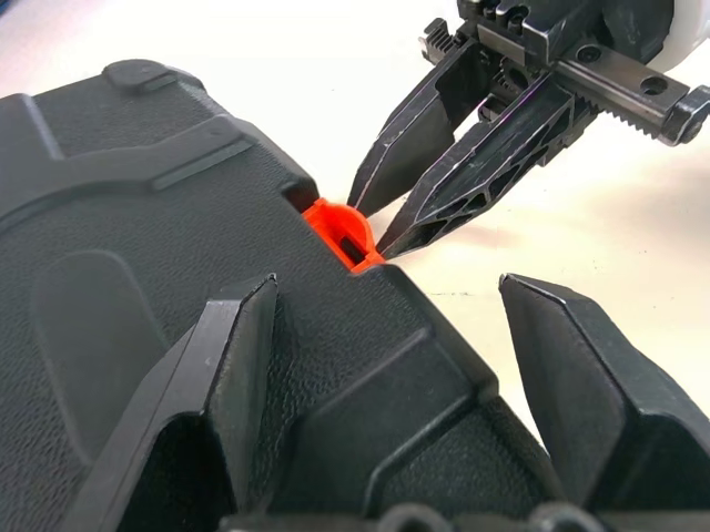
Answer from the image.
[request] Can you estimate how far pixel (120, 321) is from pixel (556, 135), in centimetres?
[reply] Straight line: 12.9 cm.
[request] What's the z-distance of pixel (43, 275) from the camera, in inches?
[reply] It's roughly 4.4 in from the lens.
